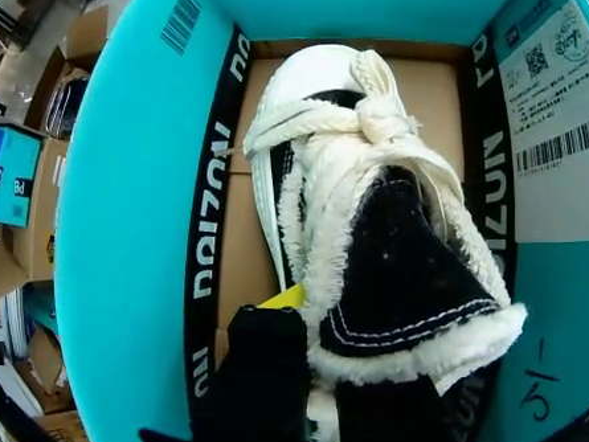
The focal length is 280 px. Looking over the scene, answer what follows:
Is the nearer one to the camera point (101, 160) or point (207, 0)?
point (101, 160)

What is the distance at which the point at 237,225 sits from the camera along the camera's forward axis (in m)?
0.215

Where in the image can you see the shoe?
(362, 201)

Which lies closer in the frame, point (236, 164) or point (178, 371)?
point (178, 371)

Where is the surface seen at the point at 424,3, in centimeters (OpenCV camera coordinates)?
(8.3, -14.1, 12.7)

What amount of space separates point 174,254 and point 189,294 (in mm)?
32

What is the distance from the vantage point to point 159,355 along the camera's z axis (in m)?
0.136

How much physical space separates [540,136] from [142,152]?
0.211 meters

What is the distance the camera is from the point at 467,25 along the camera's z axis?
13.6 centimetres

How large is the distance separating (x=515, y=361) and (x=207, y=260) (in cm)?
21.2

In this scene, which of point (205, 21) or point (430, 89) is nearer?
point (205, 21)

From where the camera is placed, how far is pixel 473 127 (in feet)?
0.584

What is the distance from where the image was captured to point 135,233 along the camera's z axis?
0.397 feet

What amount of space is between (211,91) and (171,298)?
0.425ft

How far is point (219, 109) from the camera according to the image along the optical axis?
17.3 centimetres

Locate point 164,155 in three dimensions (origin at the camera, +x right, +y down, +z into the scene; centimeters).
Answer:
(-6.9, -3.2, 13.4)

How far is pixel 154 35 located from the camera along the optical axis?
0.348 feet

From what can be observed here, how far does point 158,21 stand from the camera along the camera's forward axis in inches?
4.13
